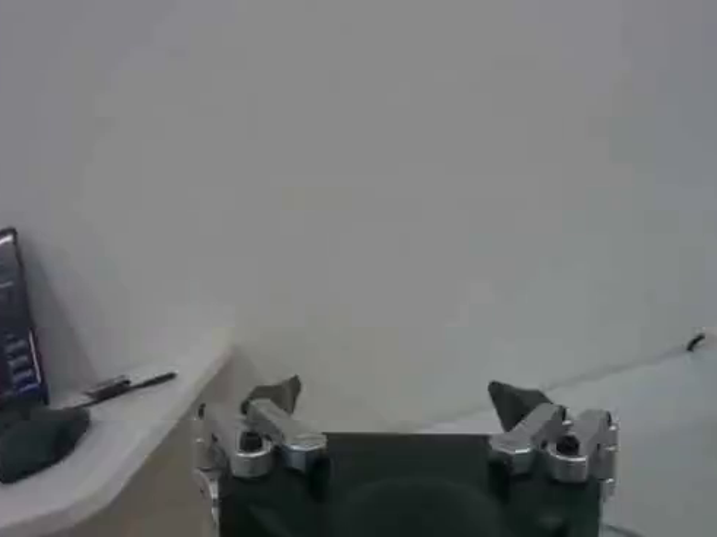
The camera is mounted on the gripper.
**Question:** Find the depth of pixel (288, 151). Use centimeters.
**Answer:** about 64.8 cm

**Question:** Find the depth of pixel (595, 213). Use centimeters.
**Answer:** about 63.9 cm

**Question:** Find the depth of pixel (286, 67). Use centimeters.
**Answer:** about 63.0 cm

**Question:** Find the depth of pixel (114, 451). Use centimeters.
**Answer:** about 43.2 cm

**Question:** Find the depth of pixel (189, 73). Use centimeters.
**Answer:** about 63.9 cm

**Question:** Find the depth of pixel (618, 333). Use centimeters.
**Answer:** about 66.6 cm

